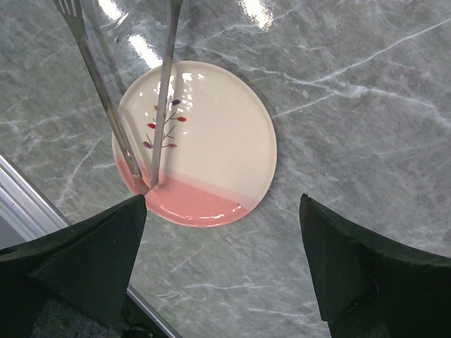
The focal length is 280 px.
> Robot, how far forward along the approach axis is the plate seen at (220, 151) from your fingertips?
About 15.1 centimetres
